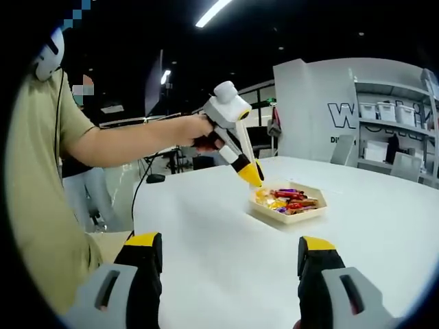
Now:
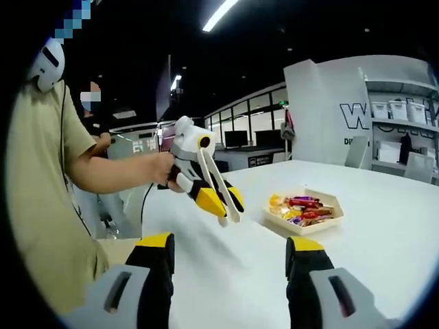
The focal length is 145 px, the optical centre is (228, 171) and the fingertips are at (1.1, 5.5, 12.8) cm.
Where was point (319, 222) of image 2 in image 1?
[304, 212]
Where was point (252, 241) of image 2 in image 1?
[239, 230]
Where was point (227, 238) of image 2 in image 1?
[215, 228]
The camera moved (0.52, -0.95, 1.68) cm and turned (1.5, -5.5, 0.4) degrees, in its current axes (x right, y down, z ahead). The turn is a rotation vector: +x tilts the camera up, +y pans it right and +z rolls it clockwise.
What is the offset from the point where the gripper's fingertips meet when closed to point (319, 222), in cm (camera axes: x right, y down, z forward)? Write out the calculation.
In image 1: (304, 212)
Lens distortion: too large to triangulate
Estimated depth ≈ 25.1 cm
Right of the camera ≈ 19.6 cm
Down from the camera ≈ 10.8 cm
From the fingertips = (right, down, depth) - fingertips = (19.6, 10.8, 25.1) - (1.1, 5.5, 12.8) = (18.5, 5.3, 12.3) cm
Between the fingers? no
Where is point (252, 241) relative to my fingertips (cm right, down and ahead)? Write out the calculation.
In image 1: (239, 230)
Lens distortion: small
With the camera's turn undone = (239, 230) rotated by (-1.5, 5.5, -0.4) degrees = (254, 235)
Parallax in y = 235 - 241 = -6 px, too small to triangulate
Estimated depth ≈ 25.6 cm
Right of the camera ≈ 4.6 cm
Down from the camera ≈ 13.6 cm
From the fingertips = (right, down, depth) - fingertips = (4.6, 13.6, 25.6) - (1.1, 5.5, 12.8) = (3.5, 8.1, 12.8) cm
Between the fingers? no
